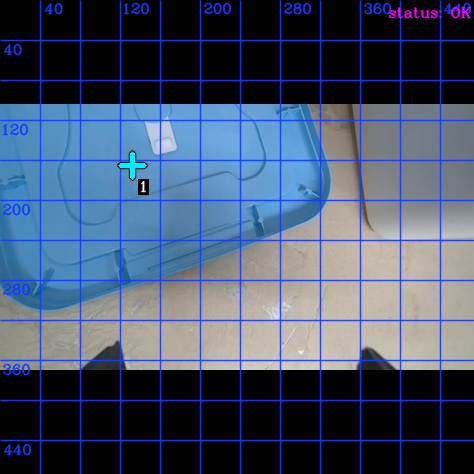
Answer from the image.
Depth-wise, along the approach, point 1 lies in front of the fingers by 4.9 inches.
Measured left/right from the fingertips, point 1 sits 3.1 inches to the left.
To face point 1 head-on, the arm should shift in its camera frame up.
